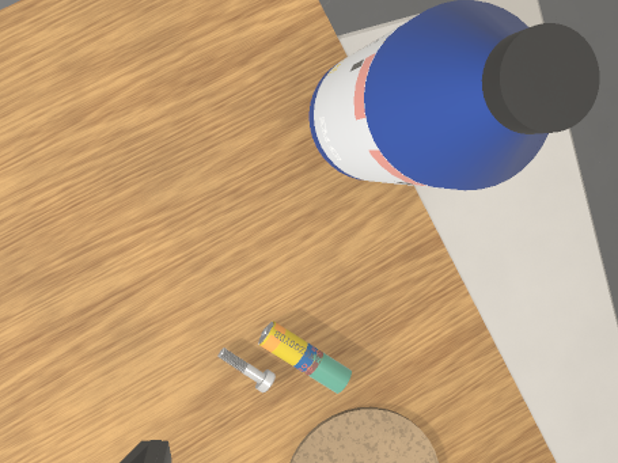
Input: What's the additional depth of the surface at [333, 192] compared with the bottle located at [452, 98]?
Output: 6.9 inches
Input: Checking: how far is the surface at [333, 192] from the bolt located at [249, 369]?
Output: 4.0 inches
Input: what is distance between the battery located at [304, 357] and the bottle located at [452, 98]
Output: 7.9 inches
Input: What's the camera's distance to the bolt located at [249, 369]?
Output: 16.2 inches
Input: Work out how far the surface at [147, 326] is from the surface at [277, 7].
Output: 6.9 inches
Input: Estimate the distance between the camera and the battery located at [304, 357].
Output: 16.2 inches
Input: From where this photo was taken, how far away is the surface at [277, 7]?
Output: 16.0 inches
Input: i need the depth for the surface at [250, 262]
Output: 16.4 inches
